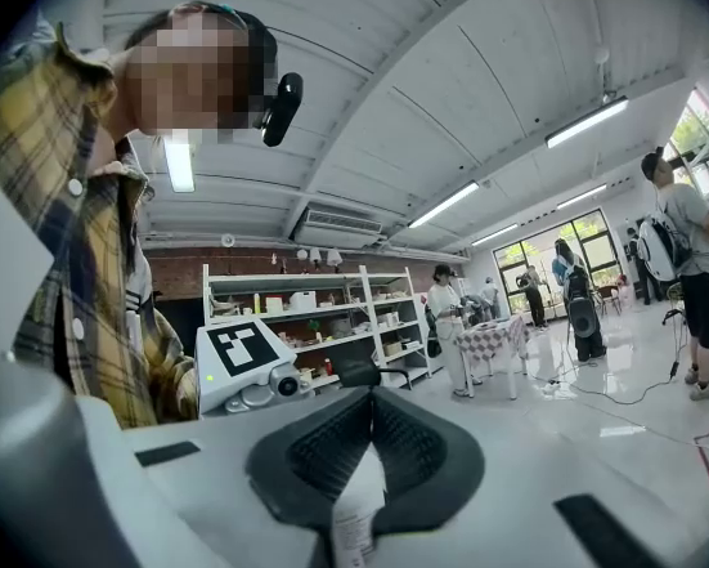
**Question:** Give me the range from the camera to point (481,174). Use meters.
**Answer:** 2.12

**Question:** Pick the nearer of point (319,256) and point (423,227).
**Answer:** point (319,256)

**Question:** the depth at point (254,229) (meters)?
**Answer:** 2.88

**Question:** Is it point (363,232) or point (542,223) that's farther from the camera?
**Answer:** point (542,223)

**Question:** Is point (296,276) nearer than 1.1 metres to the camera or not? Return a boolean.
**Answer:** False

